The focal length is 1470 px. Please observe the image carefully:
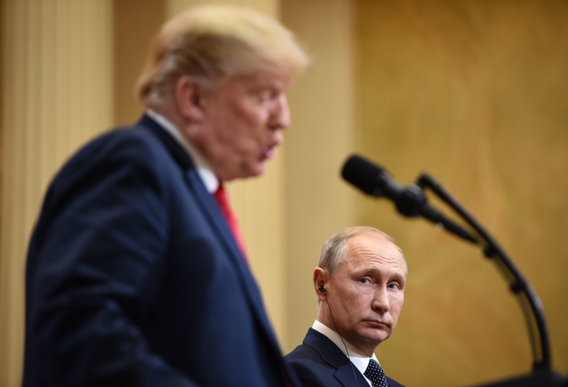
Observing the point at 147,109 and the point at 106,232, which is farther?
the point at 147,109

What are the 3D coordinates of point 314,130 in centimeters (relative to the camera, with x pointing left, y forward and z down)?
(-25, 1202, -52)

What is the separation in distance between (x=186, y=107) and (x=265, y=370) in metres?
0.51

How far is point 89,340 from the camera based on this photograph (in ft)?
7.03

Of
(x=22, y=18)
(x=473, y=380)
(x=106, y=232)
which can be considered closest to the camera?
(x=106, y=232)

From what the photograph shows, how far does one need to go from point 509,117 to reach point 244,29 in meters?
10.6

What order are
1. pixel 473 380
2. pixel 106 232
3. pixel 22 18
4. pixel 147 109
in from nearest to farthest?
pixel 106 232 < pixel 147 109 < pixel 22 18 < pixel 473 380

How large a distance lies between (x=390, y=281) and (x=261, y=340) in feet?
3.15

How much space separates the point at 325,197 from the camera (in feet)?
39.1

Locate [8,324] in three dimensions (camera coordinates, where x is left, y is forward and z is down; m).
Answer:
(1.74, 9.27, 0.83)

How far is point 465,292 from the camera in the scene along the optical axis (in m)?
12.2

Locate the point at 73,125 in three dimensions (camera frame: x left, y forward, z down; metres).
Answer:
(1.40, 9.77, -0.45)

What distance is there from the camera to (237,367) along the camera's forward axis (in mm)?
2398

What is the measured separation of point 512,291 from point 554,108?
8.80 m

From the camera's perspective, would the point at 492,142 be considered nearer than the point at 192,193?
No

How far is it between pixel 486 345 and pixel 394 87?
240 cm

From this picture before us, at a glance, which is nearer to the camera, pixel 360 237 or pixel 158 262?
pixel 158 262

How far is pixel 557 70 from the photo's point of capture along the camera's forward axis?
43.3 feet

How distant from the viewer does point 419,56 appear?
1290cm

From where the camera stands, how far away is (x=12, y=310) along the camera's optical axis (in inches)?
366

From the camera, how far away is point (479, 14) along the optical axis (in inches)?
518

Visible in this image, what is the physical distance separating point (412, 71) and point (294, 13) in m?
1.26

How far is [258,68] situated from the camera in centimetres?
263
